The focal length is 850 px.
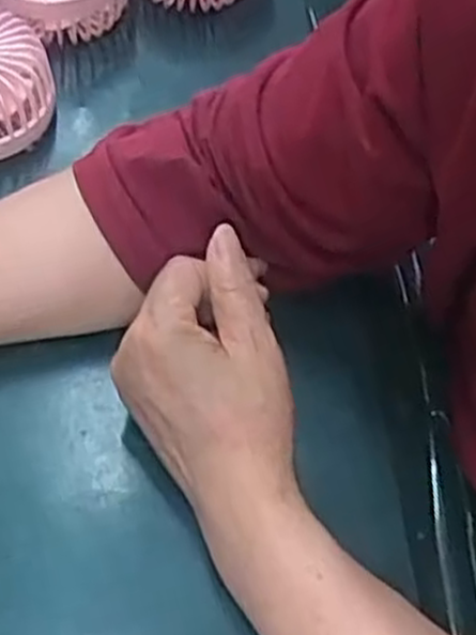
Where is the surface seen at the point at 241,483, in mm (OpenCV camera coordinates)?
(1, 68, 338)

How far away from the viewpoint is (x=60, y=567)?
0.372m

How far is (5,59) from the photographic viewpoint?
46.2 cm

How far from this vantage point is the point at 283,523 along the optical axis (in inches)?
12.99

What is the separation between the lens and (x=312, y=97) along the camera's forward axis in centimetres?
35.6

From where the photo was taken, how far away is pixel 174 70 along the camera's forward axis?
54.6 cm

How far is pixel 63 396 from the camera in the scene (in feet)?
1.341

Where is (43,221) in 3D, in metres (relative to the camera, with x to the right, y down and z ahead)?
(-0.092, -0.044, 0.396)

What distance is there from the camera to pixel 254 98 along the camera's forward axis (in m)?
0.383

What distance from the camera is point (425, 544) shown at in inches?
15.29

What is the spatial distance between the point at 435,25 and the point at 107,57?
283 mm

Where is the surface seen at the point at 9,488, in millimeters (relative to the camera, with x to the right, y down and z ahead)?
(-107, 80, 383)

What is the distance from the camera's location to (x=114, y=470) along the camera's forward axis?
0.397 meters

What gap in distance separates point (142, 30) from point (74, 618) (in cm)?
36.5
